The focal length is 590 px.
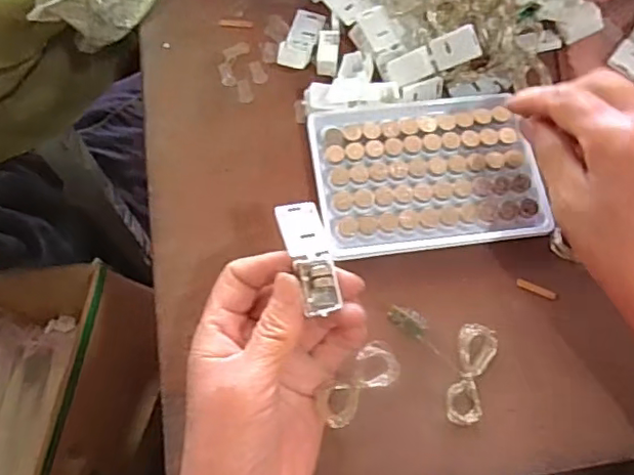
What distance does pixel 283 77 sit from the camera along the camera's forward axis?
1.266 ft

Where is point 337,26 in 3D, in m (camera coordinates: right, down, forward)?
(0.013, -0.137, 0.384)

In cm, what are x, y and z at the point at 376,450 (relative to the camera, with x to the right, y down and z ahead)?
(3.0, 10.8, 30.1)

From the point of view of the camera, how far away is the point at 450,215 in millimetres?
337

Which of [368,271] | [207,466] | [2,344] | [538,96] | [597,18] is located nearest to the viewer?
[207,466]

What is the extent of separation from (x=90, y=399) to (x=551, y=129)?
45.7 centimetres

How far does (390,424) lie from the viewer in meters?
0.305

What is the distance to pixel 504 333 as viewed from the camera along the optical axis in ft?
1.053

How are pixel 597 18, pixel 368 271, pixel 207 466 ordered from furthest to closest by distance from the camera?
pixel 597 18
pixel 368 271
pixel 207 466

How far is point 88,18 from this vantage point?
14.74 inches

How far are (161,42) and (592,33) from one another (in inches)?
11.12

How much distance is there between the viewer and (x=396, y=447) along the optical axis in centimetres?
30.0

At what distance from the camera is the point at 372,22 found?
37.8 centimetres

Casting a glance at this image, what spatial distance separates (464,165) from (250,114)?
137mm

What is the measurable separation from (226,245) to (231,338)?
80 mm

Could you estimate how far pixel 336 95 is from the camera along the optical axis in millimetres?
355

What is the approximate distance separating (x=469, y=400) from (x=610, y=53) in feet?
0.794

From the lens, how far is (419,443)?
0.984 ft

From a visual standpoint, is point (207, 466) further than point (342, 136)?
No

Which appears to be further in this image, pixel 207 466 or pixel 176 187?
pixel 176 187

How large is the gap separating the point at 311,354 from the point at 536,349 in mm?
122

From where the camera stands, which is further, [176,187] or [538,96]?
[176,187]

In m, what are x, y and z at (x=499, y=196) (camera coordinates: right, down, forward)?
(0.106, -0.024, 0.344)
